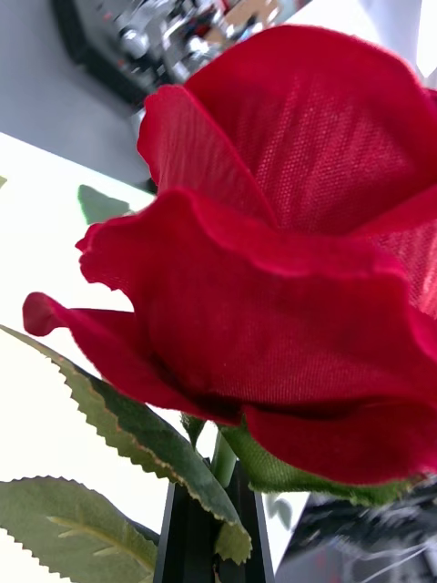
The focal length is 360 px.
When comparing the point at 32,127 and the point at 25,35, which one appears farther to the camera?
the point at 25,35

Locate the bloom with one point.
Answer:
(290,256)

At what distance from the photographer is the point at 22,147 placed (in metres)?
0.48

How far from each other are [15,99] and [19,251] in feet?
5.75

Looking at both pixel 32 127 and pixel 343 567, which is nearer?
pixel 32 127

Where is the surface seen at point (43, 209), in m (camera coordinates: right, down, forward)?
(-0.231, -0.109, 0.474)

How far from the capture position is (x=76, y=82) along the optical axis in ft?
7.39

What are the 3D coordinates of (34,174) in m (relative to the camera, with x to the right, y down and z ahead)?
(-0.250, -0.161, 0.485)

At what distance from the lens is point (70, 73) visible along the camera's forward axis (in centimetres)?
223.0

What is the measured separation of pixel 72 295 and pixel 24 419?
16.6cm

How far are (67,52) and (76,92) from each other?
32.8cm

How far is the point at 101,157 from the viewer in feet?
7.08

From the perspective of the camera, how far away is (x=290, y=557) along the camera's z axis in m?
1.01

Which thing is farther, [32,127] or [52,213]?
[32,127]

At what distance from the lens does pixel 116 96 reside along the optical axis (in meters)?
2.64

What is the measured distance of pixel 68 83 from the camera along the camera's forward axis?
7.144 ft

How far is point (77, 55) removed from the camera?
225.0 centimetres

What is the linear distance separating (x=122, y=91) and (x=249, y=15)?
85.56 inches
